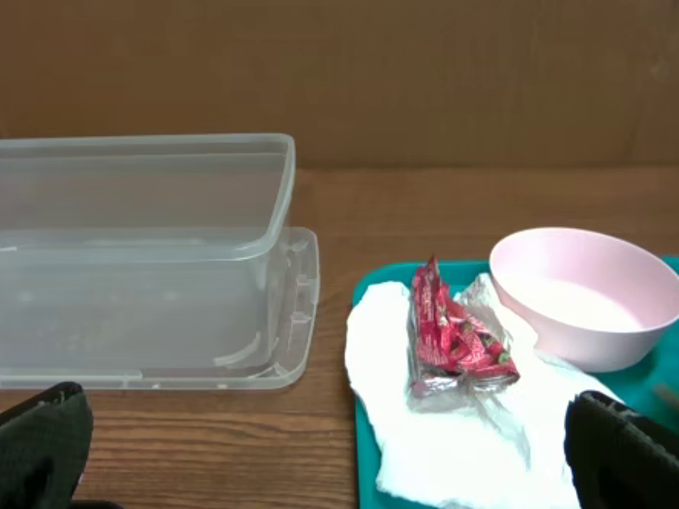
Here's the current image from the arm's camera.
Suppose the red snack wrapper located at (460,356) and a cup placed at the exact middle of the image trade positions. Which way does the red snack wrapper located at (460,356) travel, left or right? left
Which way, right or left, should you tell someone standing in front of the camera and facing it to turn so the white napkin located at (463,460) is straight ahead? left
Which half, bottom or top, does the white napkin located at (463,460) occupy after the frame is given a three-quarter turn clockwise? top
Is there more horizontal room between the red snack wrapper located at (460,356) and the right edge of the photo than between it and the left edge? no
